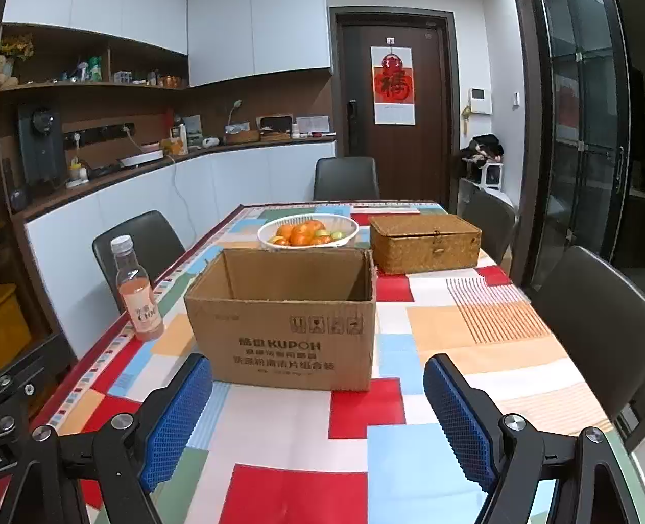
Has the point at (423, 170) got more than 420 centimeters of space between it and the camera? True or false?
False
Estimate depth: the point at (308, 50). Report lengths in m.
1.749 meters
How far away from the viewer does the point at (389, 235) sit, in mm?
676 millimeters
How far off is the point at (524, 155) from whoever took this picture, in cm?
164.8 centimeters
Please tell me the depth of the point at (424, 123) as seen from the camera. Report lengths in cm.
233.0 centimeters
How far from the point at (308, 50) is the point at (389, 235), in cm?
173.5 centimeters
